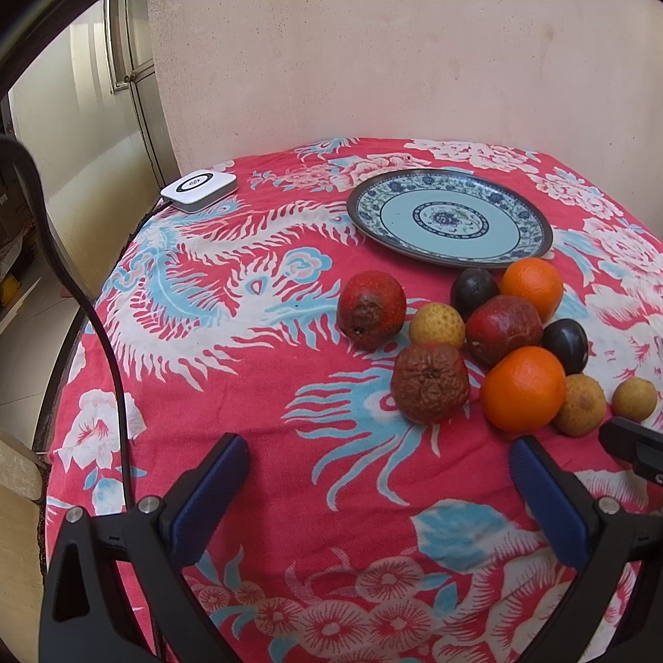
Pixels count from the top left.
To grasp the wrinkled brown fruit at [430, 378], what opening width is needed? [cm] Answer: About 2.7 cm.
Of the small yellow fruit at [435, 323] and the orange at [523, 390], which lies nearer to the camera? Answer: Looks like the orange.
What is the depth value of the blue patterned plate at [443, 217]? [cm] Answer: Maybe 21.1 cm.
